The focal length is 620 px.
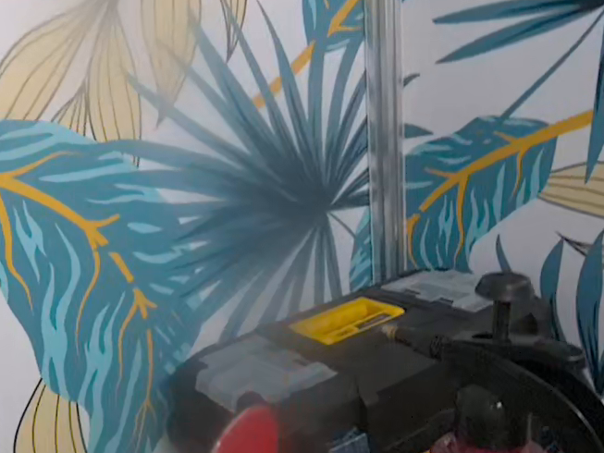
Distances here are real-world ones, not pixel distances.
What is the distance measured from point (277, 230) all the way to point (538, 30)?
341mm

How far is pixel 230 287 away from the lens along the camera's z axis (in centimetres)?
76.1

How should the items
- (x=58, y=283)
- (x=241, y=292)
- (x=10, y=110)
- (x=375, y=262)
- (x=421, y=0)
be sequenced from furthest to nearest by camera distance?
(x=375, y=262), (x=421, y=0), (x=241, y=292), (x=58, y=283), (x=10, y=110)

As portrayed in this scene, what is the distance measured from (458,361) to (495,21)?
467 millimetres

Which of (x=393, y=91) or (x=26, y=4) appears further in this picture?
(x=393, y=91)

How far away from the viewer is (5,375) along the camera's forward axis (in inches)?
21.65

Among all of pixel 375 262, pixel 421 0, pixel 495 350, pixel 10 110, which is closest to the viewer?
pixel 495 350

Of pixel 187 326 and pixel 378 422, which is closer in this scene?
pixel 378 422

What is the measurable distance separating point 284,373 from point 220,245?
0.199m

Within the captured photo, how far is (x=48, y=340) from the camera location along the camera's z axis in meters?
0.583

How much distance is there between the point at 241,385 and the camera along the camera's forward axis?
581 mm

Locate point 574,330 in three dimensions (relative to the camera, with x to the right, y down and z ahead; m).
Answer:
(0.309, 0.121, 0.811)

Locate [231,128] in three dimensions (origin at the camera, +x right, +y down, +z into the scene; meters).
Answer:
(-0.087, -0.104, 0.750)

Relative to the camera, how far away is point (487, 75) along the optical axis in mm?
828

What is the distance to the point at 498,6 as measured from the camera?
80.5 centimetres

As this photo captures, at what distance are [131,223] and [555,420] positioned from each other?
426 mm

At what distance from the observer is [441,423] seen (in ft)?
2.165

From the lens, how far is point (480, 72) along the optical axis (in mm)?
834

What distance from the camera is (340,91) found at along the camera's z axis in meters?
0.878

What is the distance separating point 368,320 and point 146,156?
0.978 ft

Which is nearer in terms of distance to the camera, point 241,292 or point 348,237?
point 241,292

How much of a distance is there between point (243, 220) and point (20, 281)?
0.958ft

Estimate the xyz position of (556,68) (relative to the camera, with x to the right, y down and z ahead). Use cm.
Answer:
(25.9, -15.0, 77.5)
